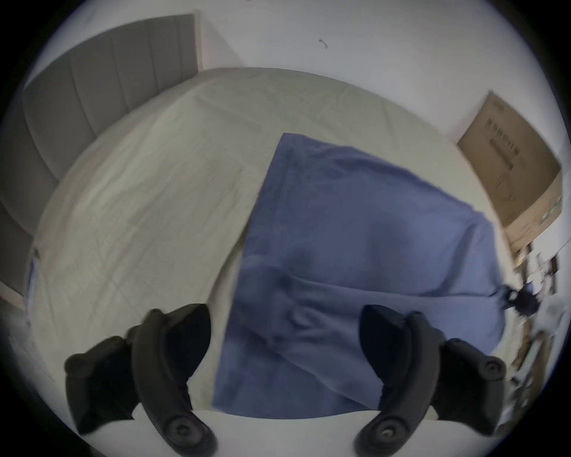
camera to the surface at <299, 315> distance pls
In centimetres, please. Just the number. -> 11.6
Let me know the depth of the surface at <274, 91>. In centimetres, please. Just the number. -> 31.4
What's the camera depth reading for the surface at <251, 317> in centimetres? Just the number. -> 11.0
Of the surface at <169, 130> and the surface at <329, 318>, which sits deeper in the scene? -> surface at <169, 130>
